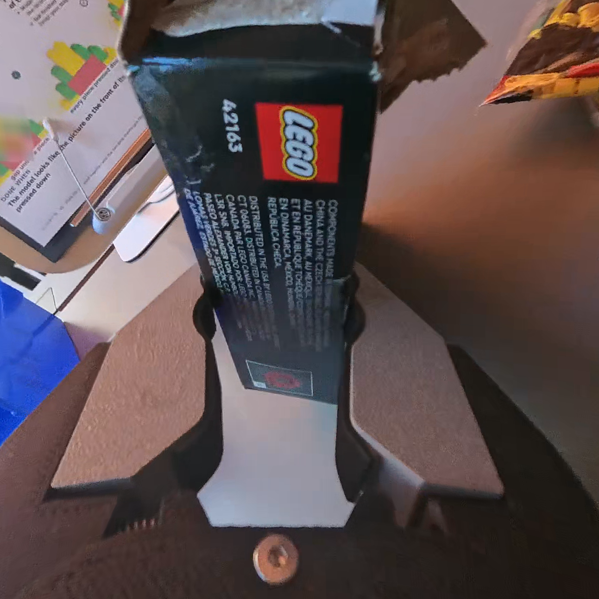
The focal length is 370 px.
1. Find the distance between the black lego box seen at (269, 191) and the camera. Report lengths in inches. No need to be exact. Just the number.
3
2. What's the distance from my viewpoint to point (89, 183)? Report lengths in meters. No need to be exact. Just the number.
0.32
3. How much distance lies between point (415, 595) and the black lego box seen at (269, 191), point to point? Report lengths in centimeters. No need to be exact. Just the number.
7
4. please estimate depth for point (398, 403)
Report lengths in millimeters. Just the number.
78
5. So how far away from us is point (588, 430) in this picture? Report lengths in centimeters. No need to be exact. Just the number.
13
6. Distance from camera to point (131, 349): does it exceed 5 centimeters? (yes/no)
yes
